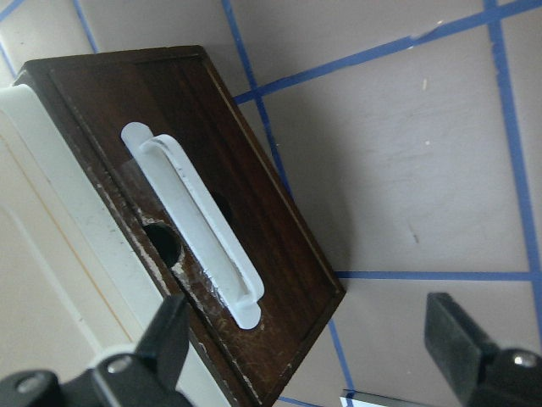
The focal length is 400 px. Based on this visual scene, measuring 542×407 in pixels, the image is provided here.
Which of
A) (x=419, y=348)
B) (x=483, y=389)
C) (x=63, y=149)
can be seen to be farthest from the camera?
(x=419, y=348)

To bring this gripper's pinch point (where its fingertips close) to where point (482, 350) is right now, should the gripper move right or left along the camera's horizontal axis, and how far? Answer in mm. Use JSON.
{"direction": "right", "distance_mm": 44}

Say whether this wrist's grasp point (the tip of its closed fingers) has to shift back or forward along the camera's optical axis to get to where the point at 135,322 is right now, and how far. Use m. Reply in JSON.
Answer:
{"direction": "forward", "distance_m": 0.136}

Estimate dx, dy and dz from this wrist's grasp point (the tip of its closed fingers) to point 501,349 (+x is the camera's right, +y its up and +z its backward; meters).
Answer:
(0.049, -0.001, 0.052)

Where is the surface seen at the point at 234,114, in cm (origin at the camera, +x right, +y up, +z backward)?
(-5.0, 10.1, -45.4)

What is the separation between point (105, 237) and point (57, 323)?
68mm

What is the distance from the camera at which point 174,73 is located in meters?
0.407

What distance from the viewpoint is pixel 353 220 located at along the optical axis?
446 mm

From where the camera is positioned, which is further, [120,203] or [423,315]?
[423,315]

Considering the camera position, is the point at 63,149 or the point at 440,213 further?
the point at 440,213

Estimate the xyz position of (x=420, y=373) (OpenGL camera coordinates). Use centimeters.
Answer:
(17.4, -20.9, -48.3)

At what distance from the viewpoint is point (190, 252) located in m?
0.334

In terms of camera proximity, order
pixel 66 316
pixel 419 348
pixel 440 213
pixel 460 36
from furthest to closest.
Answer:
pixel 419 348 → pixel 440 213 → pixel 460 36 → pixel 66 316

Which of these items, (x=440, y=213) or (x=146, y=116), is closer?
(x=146, y=116)

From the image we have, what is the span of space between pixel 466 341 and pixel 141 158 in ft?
0.920

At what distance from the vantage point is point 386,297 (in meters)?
0.464

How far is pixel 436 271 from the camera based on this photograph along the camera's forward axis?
0.420 meters

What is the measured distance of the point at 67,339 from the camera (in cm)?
26.1

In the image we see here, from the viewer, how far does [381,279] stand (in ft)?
1.504

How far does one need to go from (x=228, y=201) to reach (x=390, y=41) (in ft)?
0.698

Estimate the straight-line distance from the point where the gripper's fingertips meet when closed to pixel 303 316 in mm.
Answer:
272

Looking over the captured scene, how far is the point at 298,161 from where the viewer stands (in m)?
0.453

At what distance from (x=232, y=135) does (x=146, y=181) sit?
0.139 meters

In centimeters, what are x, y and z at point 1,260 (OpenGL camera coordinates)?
(-17.6, -3.7, -25.1)

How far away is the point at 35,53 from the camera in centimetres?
61.9

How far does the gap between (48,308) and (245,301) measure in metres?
0.149

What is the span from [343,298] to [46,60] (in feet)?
1.257
